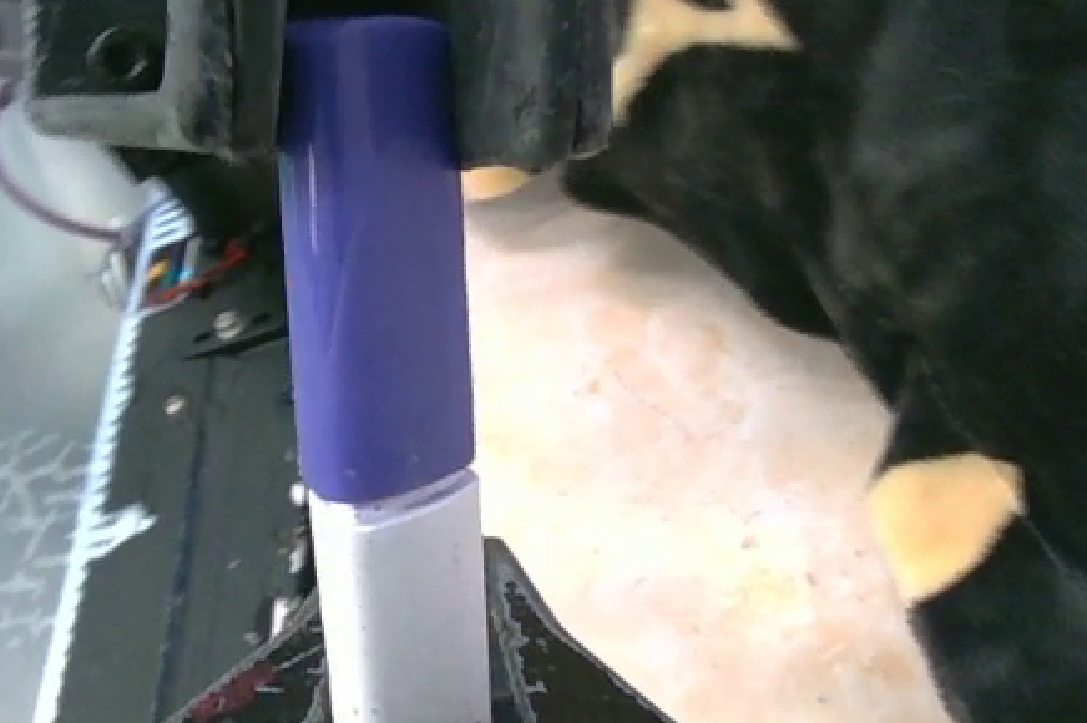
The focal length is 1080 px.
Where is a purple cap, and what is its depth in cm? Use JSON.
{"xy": [377, 280], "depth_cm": 6.7}
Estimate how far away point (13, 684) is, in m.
0.48
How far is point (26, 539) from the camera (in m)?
0.53
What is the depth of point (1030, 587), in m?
0.29
